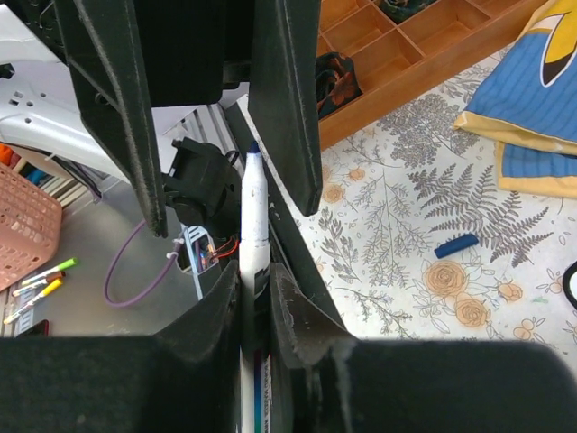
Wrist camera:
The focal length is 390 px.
Given the blue cap at (455, 244) and the marker at (254, 213), return the one closer to the camera. -> The marker.
Tell me how far it is between the marker at (254, 213) and the blue cap at (455, 244). A rough figure will do. Spell it out. -> Thirty-four centimetres.
is point (152, 212) behind point (554, 336) depth-wise -> Nope.
Does the camera see point (175, 31) at a greater distance than point (255, 222)? -> Yep.
What's the depth of point (374, 76) in this frame? A rough figure will do. Spell it out. -> Fifty-seven centimetres.
